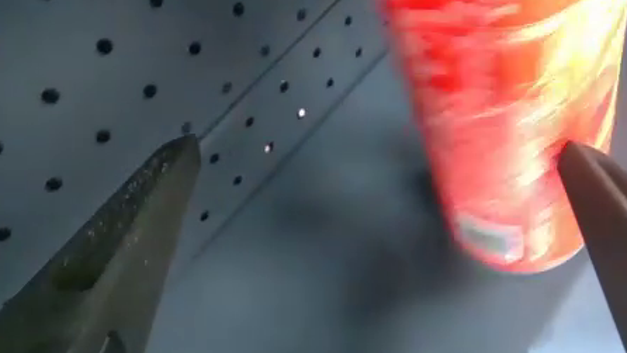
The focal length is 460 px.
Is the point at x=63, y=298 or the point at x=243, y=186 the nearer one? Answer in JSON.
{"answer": "point at x=63, y=298"}
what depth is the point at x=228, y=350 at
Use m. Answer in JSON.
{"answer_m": 0.222}
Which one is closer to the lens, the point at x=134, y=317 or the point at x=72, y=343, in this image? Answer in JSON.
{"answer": "point at x=72, y=343"}
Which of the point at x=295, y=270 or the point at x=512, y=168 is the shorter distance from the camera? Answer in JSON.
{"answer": "point at x=512, y=168"}
